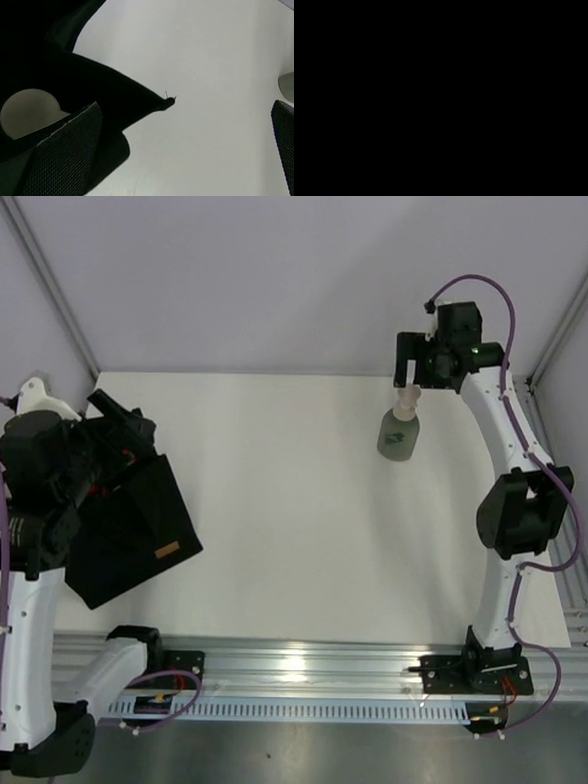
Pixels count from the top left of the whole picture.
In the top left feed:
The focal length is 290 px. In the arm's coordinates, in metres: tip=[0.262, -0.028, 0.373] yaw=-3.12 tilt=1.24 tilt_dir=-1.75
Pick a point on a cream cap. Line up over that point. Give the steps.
Cream cap: at (26, 112)
Going straight down, the gripper lands at: (130, 124)
Gap right in the picture ≈ -0.071 m
Gap up in the picture ≈ 0.013 m
Picture right, in the arm's axes = (cos(yaw), sin(yaw)) = (cos(-3.12), sin(-3.12)) = (-1.000, -0.022)
Picture up, in the arm's axes = (-sin(yaw), cos(yaw)) = (0.022, -1.000)
Move = gap right * picture right + gap up * picture up = -0.071 * (-1.000, -0.022) + 0.013 * (0.022, -1.000) = (0.071, -0.011) m
Goal = tip + move = (0.262, -0.028) + (0.071, -0.011) = (0.333, -0.039) m
Distance to move = sqrt(0.071^2 + (-0.011)^2) = 0.072 m
Lined up already (within 0.02 m)? 0.072 >= 0.02, so no
